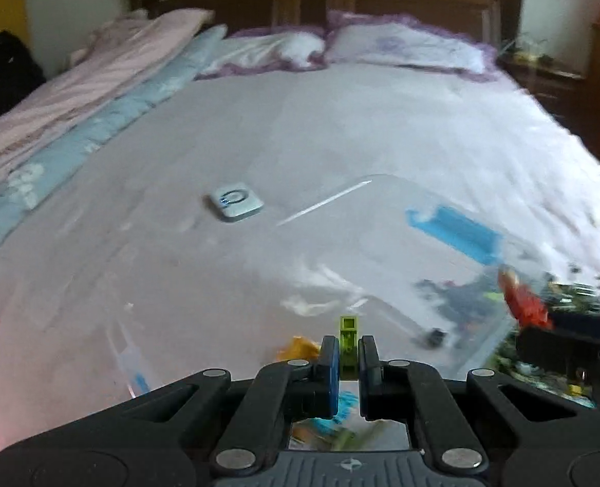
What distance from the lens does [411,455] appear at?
0.058 m

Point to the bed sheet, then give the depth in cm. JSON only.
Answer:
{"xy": [342, 133], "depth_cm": 82.0}

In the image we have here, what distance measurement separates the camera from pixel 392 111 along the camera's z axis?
3.091ft

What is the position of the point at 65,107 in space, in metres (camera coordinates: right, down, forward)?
(-0.618, -0.349, 0.816)

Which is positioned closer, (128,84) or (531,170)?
(531,170)

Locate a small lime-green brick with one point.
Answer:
(349, 339)

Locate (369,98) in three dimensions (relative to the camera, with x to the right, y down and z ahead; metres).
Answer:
(0.187, -0.412, 1.022)

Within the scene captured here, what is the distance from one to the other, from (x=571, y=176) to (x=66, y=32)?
2.715 meters

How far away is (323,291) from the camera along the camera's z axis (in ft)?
1.441

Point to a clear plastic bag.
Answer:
[394, 251]

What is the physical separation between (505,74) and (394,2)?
624 mm

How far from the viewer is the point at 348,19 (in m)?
1.555

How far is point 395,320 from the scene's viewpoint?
39.4cm

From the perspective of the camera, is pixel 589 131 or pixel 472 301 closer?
pixel 472 301

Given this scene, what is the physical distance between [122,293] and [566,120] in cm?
193.9

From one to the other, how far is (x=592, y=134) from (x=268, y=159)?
175.9cm

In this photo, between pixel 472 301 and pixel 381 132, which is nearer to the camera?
pixel 472 301

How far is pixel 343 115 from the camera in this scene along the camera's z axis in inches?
36.22

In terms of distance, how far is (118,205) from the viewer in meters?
0.644

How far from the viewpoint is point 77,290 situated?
469 millimetres
